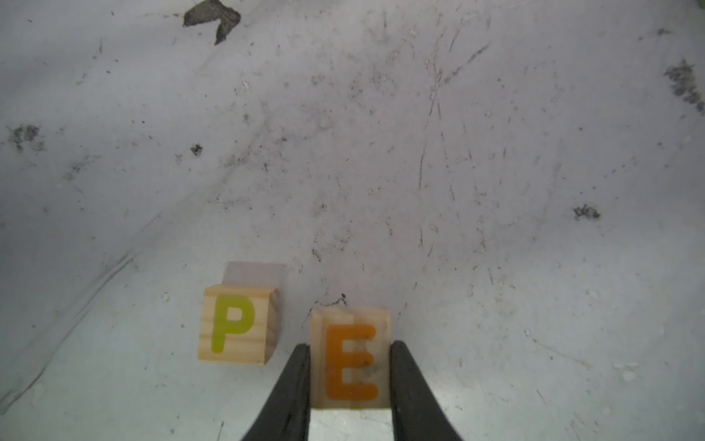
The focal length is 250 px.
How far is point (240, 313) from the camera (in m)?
0.11
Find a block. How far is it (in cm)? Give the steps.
Pixel: (351, 333)
Edges: (311, 357), (388, 358)
Apparent size = √((388 − 311)² + (358 − 357)²) = 77 px
Actual size ≈ 2.7 cm
Depth = focal length × actual size ÷ apparent size = 250 × 2.7 ÷ 77 = 8.8 cm
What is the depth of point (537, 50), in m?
0.13
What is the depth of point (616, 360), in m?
0.12
